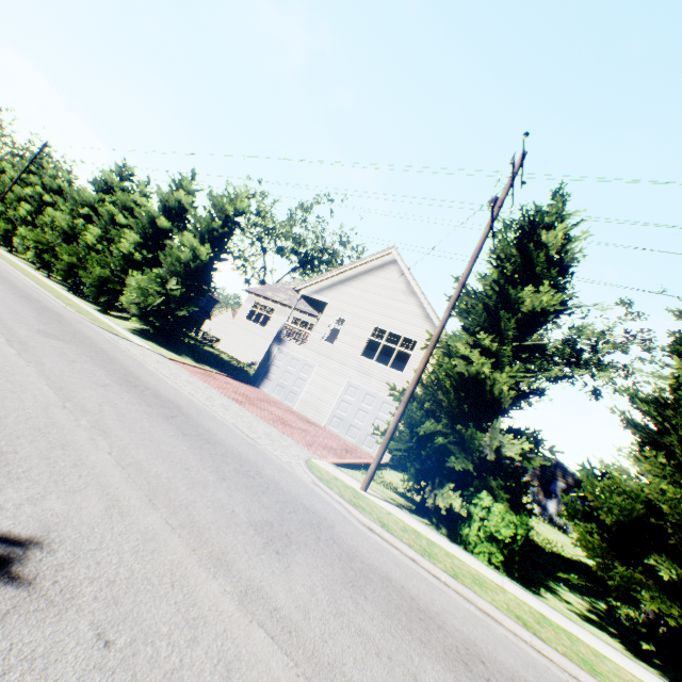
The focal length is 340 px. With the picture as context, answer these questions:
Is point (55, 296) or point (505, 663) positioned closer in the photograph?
point (505, 663)

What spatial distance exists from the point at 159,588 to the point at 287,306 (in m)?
27.2

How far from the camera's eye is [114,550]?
103 inches

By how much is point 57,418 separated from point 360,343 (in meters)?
15.9

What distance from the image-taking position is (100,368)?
780cm

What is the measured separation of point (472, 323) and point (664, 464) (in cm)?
591

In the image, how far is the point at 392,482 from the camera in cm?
1405

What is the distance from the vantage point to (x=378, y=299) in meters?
20.0

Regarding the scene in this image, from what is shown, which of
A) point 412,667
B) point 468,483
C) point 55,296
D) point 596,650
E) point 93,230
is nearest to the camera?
point 412,667

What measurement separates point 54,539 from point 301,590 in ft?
7.10

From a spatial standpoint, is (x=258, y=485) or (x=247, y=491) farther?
(x=258, y=485)

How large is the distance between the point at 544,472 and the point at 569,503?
33.4m

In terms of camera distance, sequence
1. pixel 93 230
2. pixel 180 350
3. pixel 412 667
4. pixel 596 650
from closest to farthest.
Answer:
pixel 412 667
pixel 596 650
pixel 180 350
pixel 93 230

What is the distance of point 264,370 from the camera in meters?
21.5

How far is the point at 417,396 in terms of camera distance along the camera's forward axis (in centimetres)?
1196

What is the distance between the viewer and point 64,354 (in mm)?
7355

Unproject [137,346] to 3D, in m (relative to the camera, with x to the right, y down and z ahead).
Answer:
(-8.70, 0.25, 14.61)

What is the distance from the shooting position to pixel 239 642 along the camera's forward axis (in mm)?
2377

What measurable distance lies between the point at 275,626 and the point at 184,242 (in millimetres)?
20512

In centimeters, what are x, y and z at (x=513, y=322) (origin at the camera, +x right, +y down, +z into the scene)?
(502, -54, 995)

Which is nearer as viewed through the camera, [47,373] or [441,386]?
[47,373]

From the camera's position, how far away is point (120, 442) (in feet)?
14.8

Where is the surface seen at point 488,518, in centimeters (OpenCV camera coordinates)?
(366, 440, 845)
